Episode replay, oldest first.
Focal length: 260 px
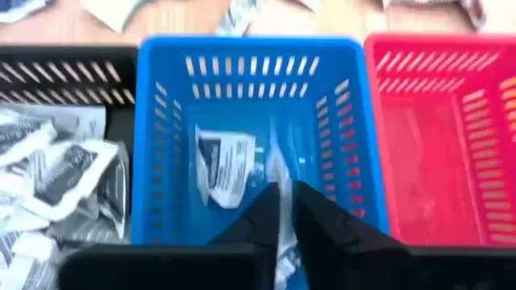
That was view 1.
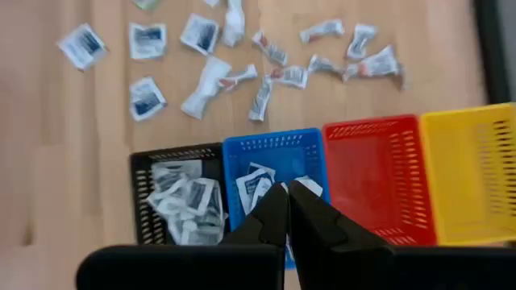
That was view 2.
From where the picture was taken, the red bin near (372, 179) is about 34cm away.
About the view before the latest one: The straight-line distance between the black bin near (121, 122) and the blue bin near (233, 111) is 7cm.
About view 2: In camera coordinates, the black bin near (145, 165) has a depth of 31cm.
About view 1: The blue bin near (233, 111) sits 18cm from the camera.
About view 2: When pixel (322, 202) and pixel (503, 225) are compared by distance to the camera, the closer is pixel (322, 202).
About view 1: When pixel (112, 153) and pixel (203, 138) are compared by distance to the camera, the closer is pixel (112, 153).
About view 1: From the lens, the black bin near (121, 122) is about 17cm away.
